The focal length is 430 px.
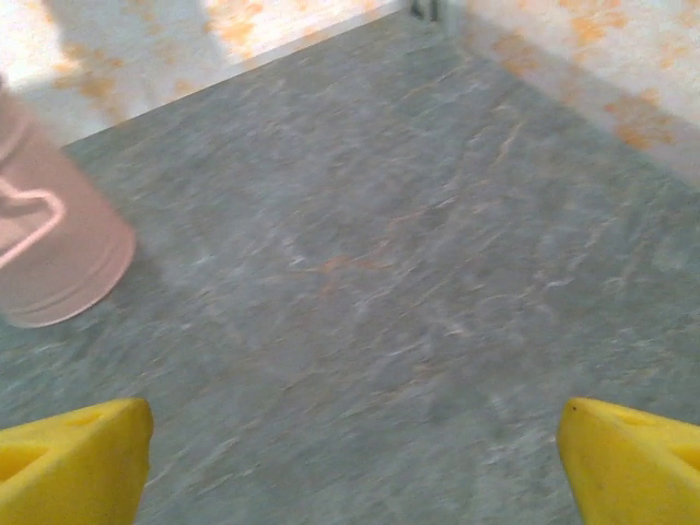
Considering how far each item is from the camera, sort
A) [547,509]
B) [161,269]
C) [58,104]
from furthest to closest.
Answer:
[58,104]
[161,269]
[547,509]

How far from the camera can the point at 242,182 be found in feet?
1.024

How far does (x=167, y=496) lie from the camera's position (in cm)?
18.8

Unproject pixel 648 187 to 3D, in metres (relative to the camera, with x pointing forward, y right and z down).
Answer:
(0.251, 0.174, -0.042)

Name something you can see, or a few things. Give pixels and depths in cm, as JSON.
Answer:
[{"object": "pink pencil cup", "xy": [44, 252], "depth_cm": 22.7}]

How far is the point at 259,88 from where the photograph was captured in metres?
0.390

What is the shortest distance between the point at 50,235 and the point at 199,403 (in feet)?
0.393

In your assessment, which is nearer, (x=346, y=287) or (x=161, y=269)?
(x=346, y=287)

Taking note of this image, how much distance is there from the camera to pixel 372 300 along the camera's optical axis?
0.233m

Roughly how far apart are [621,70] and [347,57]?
0.228 metres

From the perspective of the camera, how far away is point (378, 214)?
27.1cm

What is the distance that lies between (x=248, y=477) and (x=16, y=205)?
172 mm

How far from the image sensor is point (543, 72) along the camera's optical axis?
39.1 cm

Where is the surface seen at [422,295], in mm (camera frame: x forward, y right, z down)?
(230, 37, 20)

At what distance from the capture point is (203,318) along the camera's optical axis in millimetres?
243

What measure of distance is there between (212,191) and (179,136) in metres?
0.089

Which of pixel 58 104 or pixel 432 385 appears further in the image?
pixel 58 104

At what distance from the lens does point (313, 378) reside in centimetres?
21.1
